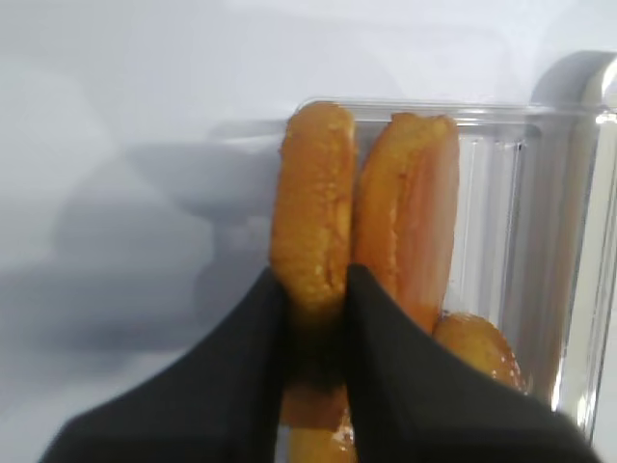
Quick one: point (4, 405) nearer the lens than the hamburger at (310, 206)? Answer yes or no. no
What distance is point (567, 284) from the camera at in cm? 24.8
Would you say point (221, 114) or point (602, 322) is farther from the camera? point (602, 322)
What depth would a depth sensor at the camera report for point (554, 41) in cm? 22.8
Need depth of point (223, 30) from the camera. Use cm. 20.8
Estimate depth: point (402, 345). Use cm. 7.9
